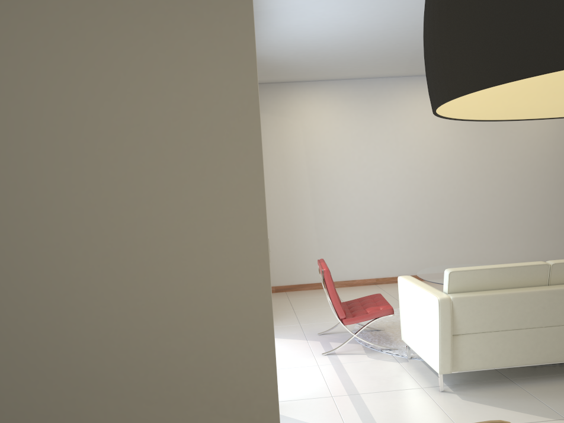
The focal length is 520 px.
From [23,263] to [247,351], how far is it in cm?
96

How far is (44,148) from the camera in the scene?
2064 millimetres

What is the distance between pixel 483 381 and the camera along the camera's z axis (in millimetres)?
4153

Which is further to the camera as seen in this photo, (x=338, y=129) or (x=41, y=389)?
(x=338, y=129)

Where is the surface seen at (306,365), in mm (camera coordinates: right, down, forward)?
(220, 1372, 4766)

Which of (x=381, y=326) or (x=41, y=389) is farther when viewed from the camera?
(x=381, y=326)

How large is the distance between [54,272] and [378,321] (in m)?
4.51

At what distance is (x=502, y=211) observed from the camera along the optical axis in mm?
8285

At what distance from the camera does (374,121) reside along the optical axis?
8.06 m

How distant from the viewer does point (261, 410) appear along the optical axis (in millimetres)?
2179

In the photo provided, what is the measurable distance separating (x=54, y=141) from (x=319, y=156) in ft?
20.2

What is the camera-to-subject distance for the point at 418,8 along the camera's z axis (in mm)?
4842

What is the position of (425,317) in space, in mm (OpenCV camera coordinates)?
(1110, 823, 4119)

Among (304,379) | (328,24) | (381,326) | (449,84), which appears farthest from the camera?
(381,326)

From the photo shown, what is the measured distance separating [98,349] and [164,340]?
0.27 m

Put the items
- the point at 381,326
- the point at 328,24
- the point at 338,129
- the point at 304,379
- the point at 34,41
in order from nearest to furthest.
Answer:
the point at 34,41 → the point at 304,379 → the point at 328,24 → the point at 381,326 → the point at 338,129

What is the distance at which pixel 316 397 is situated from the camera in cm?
404

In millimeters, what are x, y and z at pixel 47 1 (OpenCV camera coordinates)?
(-930, -833, 2039)

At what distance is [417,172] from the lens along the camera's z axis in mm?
8146

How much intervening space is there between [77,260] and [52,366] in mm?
429

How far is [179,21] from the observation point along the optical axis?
6.84 ft

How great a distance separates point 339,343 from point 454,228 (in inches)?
147

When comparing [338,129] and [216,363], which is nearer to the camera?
[216,363]
